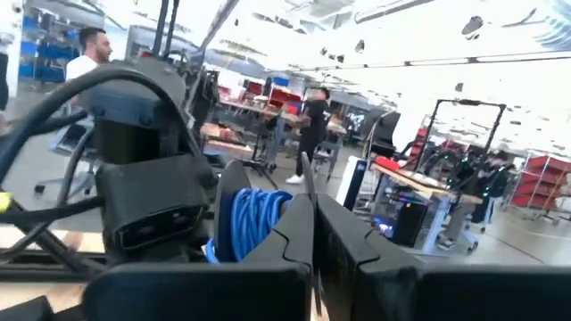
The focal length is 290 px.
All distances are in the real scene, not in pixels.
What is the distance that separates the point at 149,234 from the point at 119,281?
0.17 m

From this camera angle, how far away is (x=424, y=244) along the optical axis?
10.265 feet

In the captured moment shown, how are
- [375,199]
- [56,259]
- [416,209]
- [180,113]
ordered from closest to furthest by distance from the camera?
[180,113], [56,259], [416,209], [375,199]

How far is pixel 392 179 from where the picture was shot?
3396mm

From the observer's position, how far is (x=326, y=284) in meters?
0.08

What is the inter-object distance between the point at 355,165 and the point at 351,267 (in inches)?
97.79

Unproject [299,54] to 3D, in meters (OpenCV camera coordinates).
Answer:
(0.276, -1.881, 5.255)

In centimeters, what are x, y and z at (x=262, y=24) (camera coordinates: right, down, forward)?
(-38.0, -235.3, 506.4)

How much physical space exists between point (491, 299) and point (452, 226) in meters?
3.78

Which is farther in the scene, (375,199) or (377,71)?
(377,71)

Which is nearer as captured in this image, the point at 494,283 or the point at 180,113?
the point at 494,283

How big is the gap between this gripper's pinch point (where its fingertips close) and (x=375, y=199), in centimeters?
363.4

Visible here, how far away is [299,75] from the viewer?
209.76 inches

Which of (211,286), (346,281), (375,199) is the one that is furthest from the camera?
(375,199)

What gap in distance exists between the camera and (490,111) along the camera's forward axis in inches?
131.84

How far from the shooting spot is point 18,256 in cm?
54.3

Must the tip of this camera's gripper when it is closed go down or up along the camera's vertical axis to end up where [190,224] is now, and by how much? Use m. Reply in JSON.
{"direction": "down", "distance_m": 0.028}

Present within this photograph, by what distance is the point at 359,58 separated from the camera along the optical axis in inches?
203.77

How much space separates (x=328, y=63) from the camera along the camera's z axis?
5.30m

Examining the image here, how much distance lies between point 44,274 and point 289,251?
0.66 m

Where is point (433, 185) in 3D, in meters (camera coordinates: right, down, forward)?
(1.596, 0.294, 3.067)

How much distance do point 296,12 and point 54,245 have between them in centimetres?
535.1

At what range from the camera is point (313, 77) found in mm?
5354

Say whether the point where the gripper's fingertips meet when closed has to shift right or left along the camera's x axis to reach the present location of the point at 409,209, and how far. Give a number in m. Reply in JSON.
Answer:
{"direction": "right", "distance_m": 1.342}

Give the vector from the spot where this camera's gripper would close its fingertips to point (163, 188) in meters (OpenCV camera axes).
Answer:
(-0.093, 0.003, 0.088)

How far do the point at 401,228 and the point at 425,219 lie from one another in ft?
0.91
